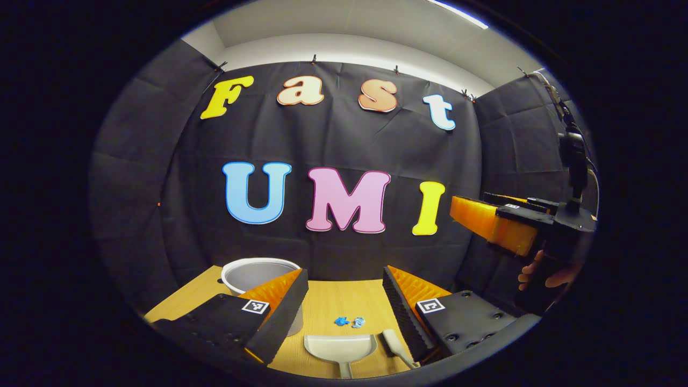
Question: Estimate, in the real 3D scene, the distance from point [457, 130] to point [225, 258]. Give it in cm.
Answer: 144.1 centimetres

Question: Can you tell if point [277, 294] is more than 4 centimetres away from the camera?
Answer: yes

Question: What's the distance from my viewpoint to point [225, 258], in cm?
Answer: 66.6 centimetres

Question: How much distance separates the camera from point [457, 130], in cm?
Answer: 72.3 centimetres

